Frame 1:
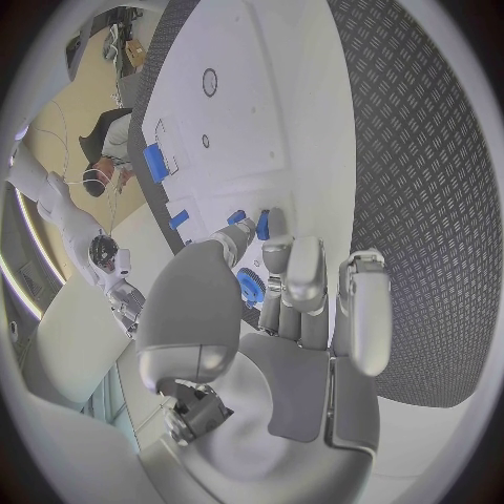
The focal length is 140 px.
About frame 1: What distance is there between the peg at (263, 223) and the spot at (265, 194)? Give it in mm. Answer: About 21 mm.
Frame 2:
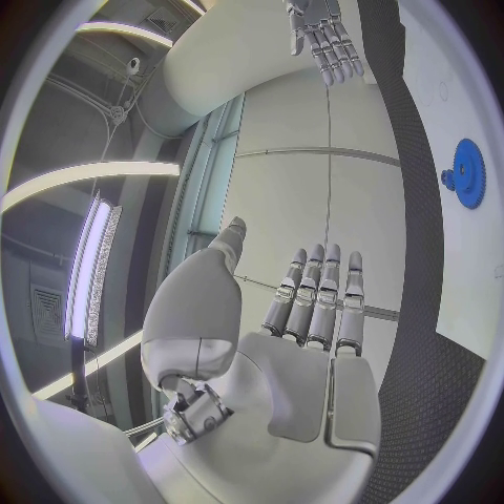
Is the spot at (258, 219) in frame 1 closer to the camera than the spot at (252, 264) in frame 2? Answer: Yes.
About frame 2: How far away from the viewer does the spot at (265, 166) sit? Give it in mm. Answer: About 1110 mm.
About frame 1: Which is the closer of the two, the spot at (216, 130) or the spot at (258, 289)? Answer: The spot at (216, 130).
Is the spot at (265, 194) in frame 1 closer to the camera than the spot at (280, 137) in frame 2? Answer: Yes.
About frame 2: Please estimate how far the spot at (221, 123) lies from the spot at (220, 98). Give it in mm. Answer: About 800 mm.
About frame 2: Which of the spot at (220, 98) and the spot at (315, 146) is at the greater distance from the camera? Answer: The spot at (220, 98).
